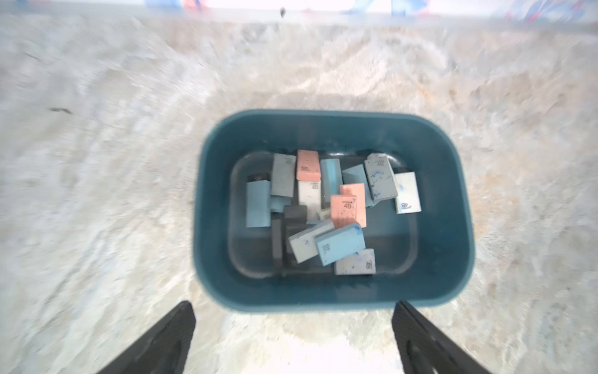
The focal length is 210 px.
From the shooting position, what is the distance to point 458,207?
0.651ft

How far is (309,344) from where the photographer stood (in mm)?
220

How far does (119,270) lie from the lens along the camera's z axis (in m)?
0.22

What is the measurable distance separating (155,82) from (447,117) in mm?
385

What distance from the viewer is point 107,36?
0.27m

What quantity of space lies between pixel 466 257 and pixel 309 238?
14.0cm

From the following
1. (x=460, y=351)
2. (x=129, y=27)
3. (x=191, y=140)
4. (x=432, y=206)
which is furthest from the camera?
(x=129, y=27)

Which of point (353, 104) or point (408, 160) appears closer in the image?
point (408, 160)

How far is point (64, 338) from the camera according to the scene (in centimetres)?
20.4

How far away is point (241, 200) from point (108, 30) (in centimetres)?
27.4

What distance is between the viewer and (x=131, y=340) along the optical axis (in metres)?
0.21

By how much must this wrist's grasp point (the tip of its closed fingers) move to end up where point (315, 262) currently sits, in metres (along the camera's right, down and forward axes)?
(0.023, 0.025, 0.138)

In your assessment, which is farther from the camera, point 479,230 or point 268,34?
point 268,34

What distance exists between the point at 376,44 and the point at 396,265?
0.923 ft

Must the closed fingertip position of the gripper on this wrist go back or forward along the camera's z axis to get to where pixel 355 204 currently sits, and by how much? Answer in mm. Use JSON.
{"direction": "forward", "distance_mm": 109}

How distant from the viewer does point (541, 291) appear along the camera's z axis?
0.822 feet

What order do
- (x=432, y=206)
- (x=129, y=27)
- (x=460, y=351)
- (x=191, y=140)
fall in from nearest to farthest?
(x=460, y=351) < (x=432, y=206) < (x=191, y=140) < (x=129, y=27)

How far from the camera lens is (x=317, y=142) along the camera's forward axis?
242 mm

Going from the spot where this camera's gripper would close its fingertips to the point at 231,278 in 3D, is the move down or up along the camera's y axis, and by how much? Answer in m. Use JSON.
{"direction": "down", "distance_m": 0.029}

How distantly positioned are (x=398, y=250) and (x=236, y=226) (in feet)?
0.61

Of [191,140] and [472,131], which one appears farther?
[472,131]

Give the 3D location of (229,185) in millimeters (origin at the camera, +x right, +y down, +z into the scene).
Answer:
(-73, -5, 234)

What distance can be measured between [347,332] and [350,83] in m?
0.28

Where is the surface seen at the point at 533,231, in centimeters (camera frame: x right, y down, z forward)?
(30.2, 4.9, 26.4)

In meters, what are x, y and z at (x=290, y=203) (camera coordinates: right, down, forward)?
(-0.005, 0.014, 0.231)

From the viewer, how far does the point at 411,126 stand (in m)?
0.21

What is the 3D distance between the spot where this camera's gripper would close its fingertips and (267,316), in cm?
15.0
